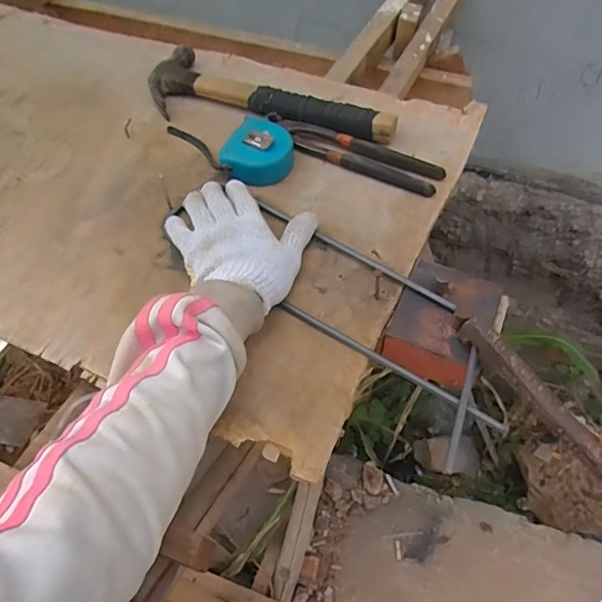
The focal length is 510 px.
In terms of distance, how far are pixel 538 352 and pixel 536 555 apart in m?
0.683

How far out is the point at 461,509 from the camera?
131.3 cm

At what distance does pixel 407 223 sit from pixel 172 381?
12.50 inches

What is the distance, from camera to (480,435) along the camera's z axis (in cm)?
173.1

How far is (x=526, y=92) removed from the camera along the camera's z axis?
3.889ft

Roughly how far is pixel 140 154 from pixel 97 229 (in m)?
0.129

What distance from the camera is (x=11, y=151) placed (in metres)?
0.624

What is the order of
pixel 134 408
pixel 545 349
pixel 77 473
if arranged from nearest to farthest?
1. pixel 77 473
2. pixel 134 408
3. pixel 545 349

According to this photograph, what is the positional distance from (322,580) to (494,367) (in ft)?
3.353

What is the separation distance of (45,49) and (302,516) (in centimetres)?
104.2

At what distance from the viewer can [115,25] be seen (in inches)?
45.61

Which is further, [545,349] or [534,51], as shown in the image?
[545,349]

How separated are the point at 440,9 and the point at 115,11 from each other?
0.721m

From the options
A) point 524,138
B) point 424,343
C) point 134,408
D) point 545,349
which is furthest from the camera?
point 545,349

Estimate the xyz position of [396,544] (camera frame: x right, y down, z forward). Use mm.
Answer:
(239, 606, 1268)

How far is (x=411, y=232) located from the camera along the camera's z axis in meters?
0.544

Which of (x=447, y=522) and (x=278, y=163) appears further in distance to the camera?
(x=447, y=522)

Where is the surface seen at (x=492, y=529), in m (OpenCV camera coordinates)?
(0.486, 0.578, 1.291)

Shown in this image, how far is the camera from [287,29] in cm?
129.9

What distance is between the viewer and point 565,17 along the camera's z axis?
1.049 metres

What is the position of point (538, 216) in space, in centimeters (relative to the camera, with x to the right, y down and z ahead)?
(63.8, -22.6, 137.0)

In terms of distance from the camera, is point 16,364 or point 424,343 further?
point 16,364

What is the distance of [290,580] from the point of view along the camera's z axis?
1169mm
